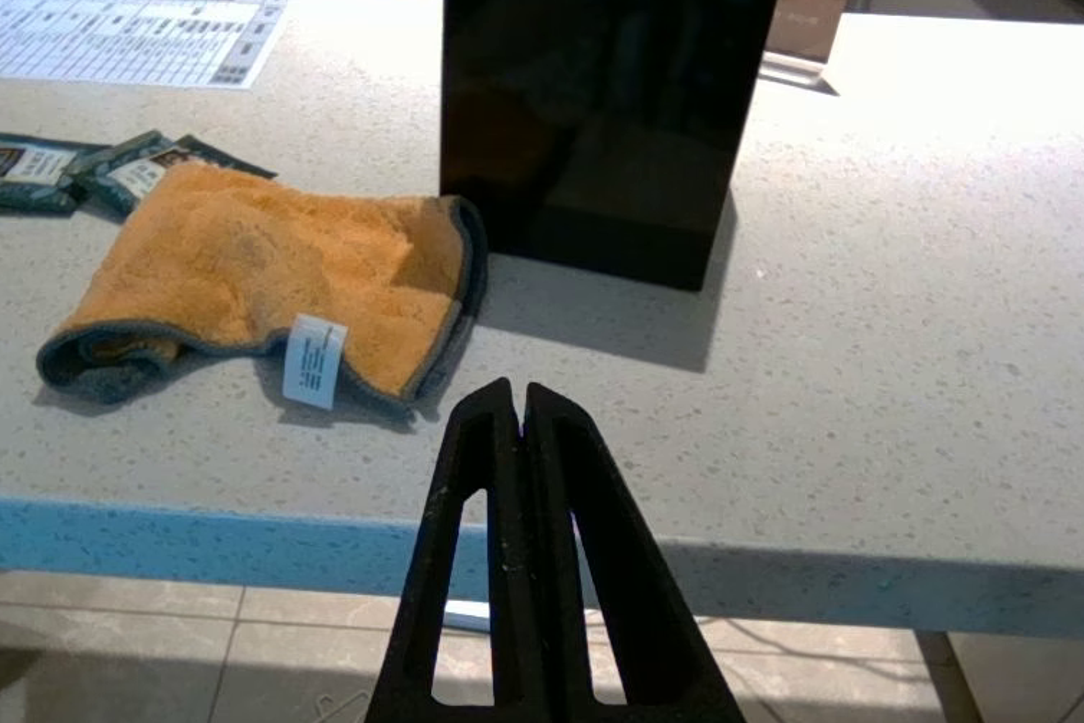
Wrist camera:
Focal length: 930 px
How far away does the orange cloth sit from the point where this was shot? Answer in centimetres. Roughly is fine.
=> 41 cm
